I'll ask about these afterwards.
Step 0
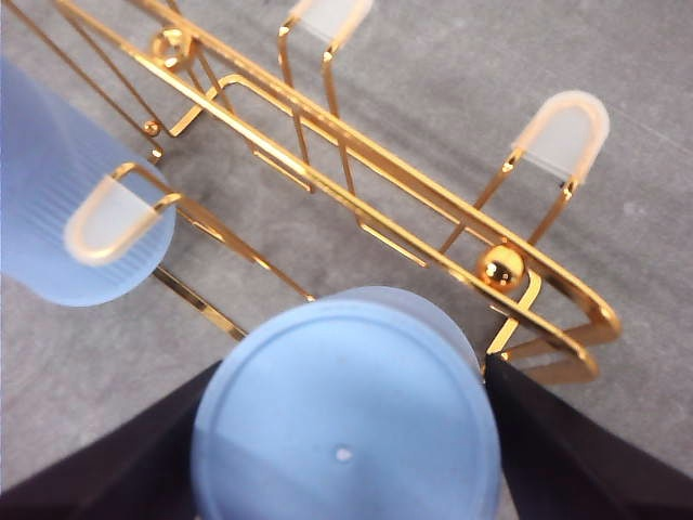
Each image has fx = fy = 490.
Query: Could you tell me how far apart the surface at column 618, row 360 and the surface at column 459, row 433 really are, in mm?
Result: 205
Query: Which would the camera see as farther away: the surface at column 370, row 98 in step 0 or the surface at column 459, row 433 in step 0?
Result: surface at column 370, row 98 in step 0
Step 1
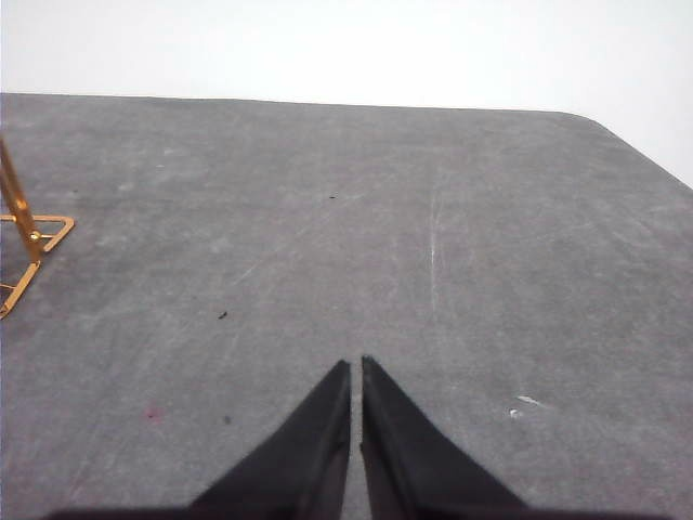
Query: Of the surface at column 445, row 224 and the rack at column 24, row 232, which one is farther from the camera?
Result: surface at column 445, row 224
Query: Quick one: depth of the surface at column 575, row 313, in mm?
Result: 329
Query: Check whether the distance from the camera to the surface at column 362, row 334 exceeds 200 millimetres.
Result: yes
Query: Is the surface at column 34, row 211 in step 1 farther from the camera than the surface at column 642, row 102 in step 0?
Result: yes
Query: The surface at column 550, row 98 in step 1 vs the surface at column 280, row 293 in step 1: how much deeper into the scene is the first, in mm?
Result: 368
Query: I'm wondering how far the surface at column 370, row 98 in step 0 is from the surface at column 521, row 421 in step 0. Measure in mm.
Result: 251
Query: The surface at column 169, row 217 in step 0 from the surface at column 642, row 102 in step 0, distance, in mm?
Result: 273
